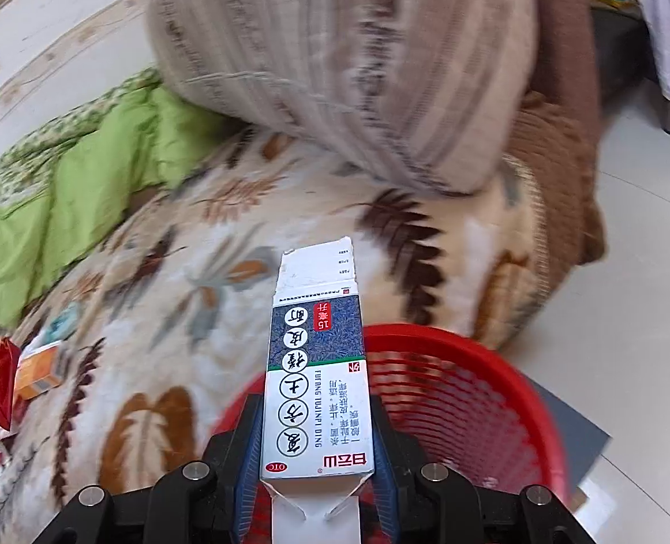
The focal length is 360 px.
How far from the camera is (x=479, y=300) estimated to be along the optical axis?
0.316 metres

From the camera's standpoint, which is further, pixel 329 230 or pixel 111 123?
pixel 111 123

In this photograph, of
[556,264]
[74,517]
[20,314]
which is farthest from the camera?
[20,314]

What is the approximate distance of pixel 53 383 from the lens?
0.326 m

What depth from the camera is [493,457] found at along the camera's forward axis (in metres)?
0.185

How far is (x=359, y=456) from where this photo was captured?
90 millimetres

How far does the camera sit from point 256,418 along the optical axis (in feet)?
0.326

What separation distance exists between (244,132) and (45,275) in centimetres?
58.8

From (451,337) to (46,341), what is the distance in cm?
55.1

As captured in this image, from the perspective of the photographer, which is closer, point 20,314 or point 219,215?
point 219,215

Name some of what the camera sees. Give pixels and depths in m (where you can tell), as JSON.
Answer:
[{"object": "blue-white carton", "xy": [315, 391], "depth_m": 0.107}, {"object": "red mesh basket", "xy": [485, 402]}]

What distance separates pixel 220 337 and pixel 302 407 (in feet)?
0.657

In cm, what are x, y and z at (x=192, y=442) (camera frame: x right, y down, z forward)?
(-10.6, 12.6, 22.7)

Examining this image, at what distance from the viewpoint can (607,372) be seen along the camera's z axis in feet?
1.641

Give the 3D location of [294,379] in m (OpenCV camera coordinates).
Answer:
(-0.013, 0.035, 0.112)

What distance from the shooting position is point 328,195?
1.250 feet

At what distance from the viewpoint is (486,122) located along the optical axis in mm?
230

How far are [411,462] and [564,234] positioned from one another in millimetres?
395
